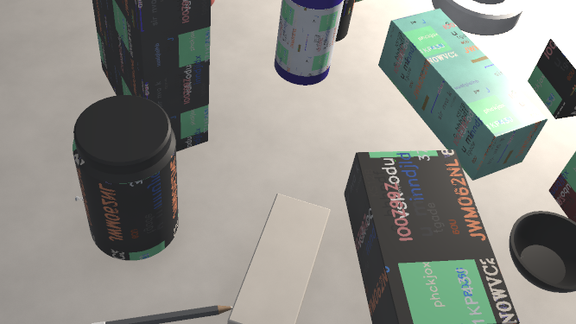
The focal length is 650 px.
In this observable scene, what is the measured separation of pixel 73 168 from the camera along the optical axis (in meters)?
0.663

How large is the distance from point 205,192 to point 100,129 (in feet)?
0.565

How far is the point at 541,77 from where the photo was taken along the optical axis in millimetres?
797

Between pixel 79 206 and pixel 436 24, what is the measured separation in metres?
0.451

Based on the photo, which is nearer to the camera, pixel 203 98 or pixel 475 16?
pixel 203 98

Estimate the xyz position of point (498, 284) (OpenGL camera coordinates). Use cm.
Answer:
(17.8, -10.3, -55.0)

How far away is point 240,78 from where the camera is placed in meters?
0.774

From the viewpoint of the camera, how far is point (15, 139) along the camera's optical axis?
67.8 cm

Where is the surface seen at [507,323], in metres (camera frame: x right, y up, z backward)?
(0.177, -0.131, -0.529)

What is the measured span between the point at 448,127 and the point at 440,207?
154 millimetres

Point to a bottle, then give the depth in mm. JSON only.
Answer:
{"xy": [311, 9], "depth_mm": 691}

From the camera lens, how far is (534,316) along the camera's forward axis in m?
0.613

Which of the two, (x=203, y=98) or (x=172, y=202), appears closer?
(x=172, y=202)

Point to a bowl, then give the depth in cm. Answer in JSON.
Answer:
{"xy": [553, 252], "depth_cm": 65.7}

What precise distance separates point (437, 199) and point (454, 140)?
138 mm

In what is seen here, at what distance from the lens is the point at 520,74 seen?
2.734 ft

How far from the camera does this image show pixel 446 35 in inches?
29.56

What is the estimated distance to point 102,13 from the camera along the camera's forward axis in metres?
0.657
